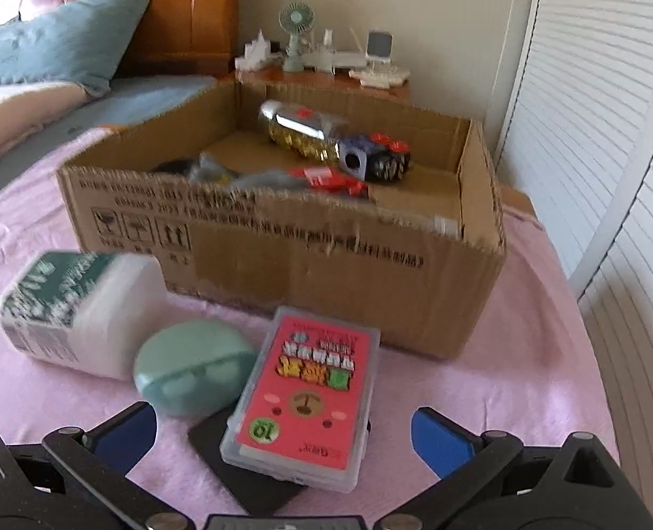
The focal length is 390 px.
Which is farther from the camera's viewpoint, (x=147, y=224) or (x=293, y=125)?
(x=293, y=125)

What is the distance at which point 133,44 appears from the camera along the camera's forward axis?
3.164 ft

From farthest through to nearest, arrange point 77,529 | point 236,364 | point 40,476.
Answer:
point 236,364 > point 40,476 > point 77,529

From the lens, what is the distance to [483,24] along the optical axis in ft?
3.216

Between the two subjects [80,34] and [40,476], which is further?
[80,34]

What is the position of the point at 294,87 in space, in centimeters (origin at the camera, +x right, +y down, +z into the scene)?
(-2.8, -17.9, 37.1)

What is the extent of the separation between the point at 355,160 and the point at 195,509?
290mm

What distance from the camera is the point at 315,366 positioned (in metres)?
0.169

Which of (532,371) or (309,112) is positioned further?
(309,112)

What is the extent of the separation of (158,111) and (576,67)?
0.890 metres

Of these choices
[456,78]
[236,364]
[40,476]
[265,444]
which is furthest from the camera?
[456,78]

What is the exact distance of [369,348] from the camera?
18.2 cm

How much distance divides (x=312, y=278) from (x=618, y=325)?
1.484 feet

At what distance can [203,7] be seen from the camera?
2.945 ft

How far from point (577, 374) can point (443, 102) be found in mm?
1143

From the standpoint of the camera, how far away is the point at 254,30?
107.7 cm

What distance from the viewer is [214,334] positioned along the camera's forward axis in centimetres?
18.0

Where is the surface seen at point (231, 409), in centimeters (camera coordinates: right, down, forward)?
(-4.2, 6.4, 16.4)

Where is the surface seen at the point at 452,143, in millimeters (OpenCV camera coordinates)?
(124, -120, 364)

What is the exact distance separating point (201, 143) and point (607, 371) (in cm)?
54.8

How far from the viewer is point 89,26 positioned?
0.780m

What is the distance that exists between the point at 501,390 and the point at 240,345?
14.1 centimetres

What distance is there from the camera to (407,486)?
0.151 metres
